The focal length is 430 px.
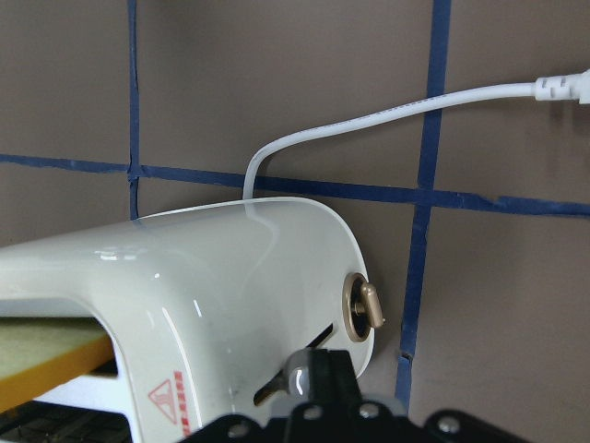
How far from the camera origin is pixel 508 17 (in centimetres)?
22.8

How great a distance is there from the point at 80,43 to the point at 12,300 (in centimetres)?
26.6

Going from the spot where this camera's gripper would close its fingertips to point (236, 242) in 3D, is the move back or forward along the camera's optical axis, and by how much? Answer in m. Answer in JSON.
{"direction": "forward", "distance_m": 0.030}

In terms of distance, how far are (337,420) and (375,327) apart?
0.132 m

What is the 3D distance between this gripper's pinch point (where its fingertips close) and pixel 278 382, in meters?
0.019

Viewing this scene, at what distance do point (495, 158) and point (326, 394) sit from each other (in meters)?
0.177

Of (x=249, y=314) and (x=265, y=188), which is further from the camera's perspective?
(x=265, y=188)

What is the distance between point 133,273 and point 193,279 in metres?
0.022

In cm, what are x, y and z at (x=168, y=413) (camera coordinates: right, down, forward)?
(-4.6, 6.8, 15.3)

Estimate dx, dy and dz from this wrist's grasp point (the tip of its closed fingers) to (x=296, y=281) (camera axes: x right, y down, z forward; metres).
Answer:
(-0.012, -0.031, 0.039)

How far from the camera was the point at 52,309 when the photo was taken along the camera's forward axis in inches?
6.97

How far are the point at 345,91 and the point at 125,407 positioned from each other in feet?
0.694

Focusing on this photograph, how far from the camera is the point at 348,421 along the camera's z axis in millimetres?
111

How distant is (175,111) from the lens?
332 mm

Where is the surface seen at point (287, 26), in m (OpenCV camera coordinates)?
(-0.006, -0.130, 0.283)

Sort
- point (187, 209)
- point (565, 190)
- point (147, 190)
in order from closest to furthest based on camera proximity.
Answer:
point (565, 190)
point (187, 209)
point (147, 190)

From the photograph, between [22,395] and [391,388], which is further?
[391,388]

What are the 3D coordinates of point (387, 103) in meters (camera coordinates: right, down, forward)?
(0.056, -0.073, 0.261)

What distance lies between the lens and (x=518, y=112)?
9.13 inches

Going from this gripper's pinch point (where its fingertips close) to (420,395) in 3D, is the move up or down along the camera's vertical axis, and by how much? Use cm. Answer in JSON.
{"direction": "down", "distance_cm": 5.4}

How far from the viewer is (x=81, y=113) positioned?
0.377 metres

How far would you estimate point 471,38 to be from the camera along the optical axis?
23.7cm

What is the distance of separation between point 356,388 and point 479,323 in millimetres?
156

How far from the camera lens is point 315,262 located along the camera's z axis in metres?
0.219

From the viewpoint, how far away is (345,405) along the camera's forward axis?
11.9 centimetres

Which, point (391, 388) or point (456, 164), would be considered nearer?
point (456, 164)

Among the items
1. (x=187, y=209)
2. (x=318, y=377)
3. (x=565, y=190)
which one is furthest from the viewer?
(x=187, y=209)
